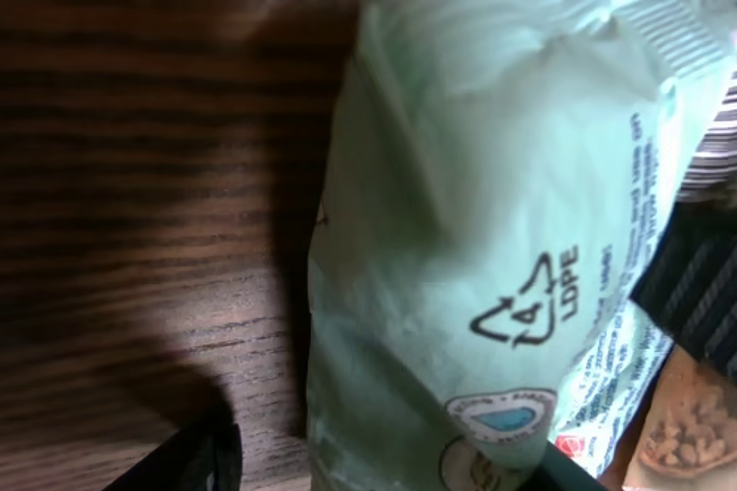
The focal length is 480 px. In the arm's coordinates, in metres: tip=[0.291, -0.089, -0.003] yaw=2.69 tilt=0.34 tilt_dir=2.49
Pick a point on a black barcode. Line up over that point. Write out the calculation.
Black barcode: pixel (736, 138)
Going straight down, the gripper lands at: (345, 437)
Error right in the picture ≈ 0.063 m
Error up in the picture ≈ 0.057 m
Picture right, in the arm's axes = (cos(yaw), sin(yaw)) = (cos(2.69), sin(2.69)) = (-0.900, 0.436)
Picture up, in the arm's axes = (-sin(yaw), cos(yaw)) = (-0.436, -0.900)
Move = error right × picture right + error up × picture up = 0.063 × (-0.900, 0.436) + 0.057 × (-0.436, -0.900) = (-0.082, -0.024) m
Goal = tip + move = (0.291, -0.089) + (-0.082, -0.024) = (0.209, -0.113) m
Distance to move = √((-0.082)² + (-0.024)²) = 0.085 m
Lined up before the move (within 0.02 m)? 0.085 ≥ 0.02, so no
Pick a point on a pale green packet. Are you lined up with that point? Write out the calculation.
Pale green packet: pixel (524, 110)
Going straight down, the gripper lands at: (345, 437)
Error right in the picture ≈ 0.015 m
Error up in the picture ≈ 0.065 m
Picture right, in the arm's axes = (cos(yaw), sin(yaw)) = (cos(2.69), sin(2.69)) = (-0.900, 0.436)
Picture up, in the arm's axes = (-sin(yaw), cos(yaw)) = (-0.436, -0.900)
Move = error right × picture right + error up × picture up = 0.015 × (-0.900, 0.436) + 0.065 × (-0.436, -0.900) = (-0.042, -0.052) m
Goal = tip + move = (0.291, -0.089) + (-0.042, -0.052) = (0.249, -0.141) m
Distance to move = √((-0.042)² + (-0.052)²) = 0.067 m
Lined up (within 0.02 m)? 0.067 ≥ 0.02, so no
